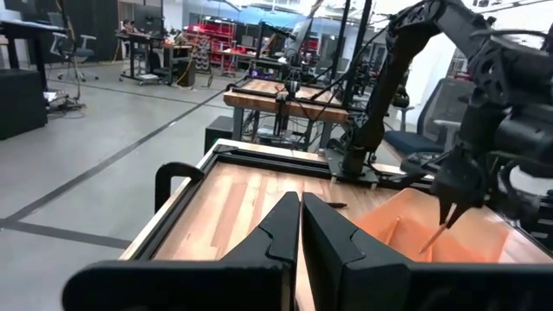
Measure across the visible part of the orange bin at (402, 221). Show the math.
True span ≈ 22.8 cm
Edges: (371, 212), (502, 251)
Span in the image = √((502 - 371)² + (251 - 212)²) = 137 px
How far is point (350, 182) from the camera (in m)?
0.746
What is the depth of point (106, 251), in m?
1.563
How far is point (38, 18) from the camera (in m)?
3.651
